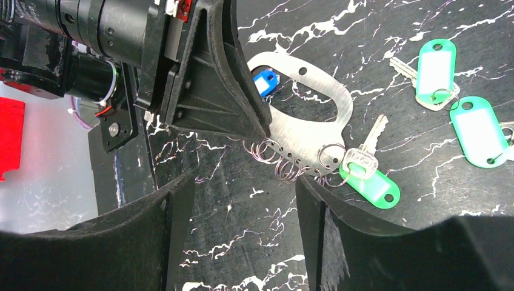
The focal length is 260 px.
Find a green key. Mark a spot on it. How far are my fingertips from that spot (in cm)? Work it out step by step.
Where the fingertips would meet: pixel (243, 179), depth ≈ 14.9 cm
Green key: pixel (437, 53), depth ≈ 18.7 cm
Forward = object depth - fingertip depth = 18.7 - 14.9 = 3.8 cm
Right of the fingertips ≈ 13.7 cm
Down from the fingertips ≈ -8.6 cm
Distance = √(forward² + right² + down²) = √(3.8² + 13.7² + (-8.6)²) = 16.6 cm
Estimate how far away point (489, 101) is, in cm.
17.2
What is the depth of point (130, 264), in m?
0.07
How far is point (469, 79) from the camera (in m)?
0.18
